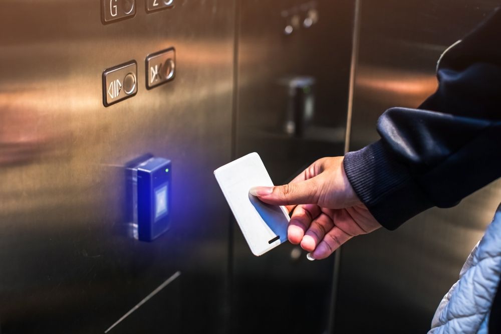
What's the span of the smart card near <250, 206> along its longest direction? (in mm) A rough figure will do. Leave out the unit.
85
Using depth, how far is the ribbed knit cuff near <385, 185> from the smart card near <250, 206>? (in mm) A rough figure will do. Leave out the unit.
123
